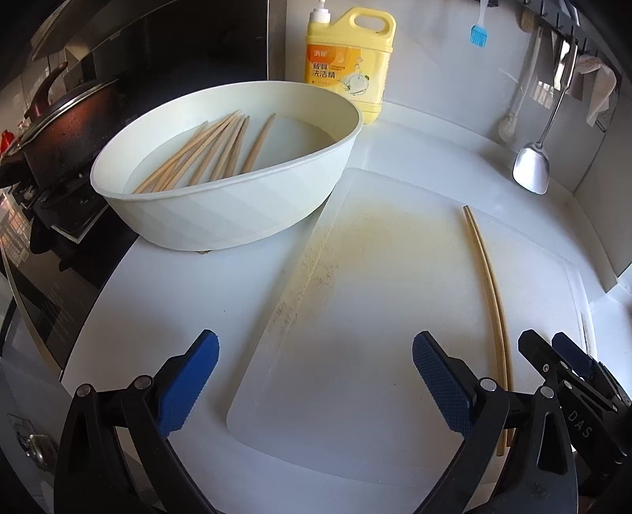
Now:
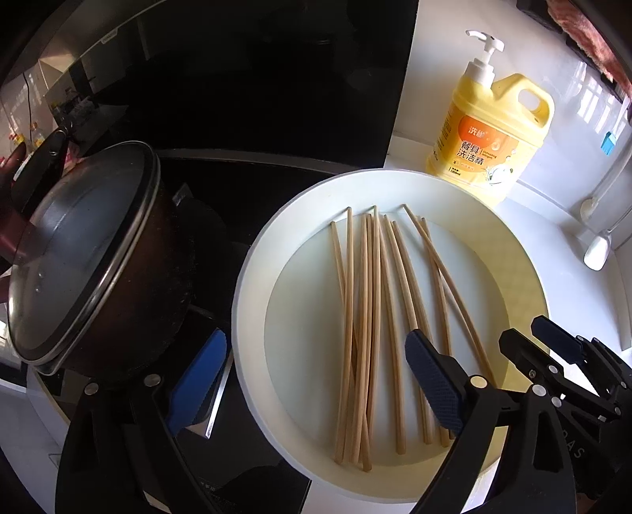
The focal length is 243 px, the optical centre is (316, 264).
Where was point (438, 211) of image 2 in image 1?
[284, 105]
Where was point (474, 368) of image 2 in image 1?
hidden
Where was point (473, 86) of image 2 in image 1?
[310, 25]
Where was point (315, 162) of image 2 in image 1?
hidden
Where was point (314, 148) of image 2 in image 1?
hidden
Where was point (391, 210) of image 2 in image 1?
[251, 113]
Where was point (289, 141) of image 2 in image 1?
hidden
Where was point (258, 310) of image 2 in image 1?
[137, 150]
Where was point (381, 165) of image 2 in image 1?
hidden
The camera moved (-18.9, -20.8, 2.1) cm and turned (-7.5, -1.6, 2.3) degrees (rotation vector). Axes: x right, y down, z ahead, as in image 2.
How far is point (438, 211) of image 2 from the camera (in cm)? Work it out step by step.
Match in image 1: (284, 105)
Lens distortion: too large to triangulate
Depth ≈ 24.8 cm
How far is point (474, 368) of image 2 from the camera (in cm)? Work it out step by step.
Match in image 1: hidden, so can't triangulate
Depth ≈ 18.6 cm
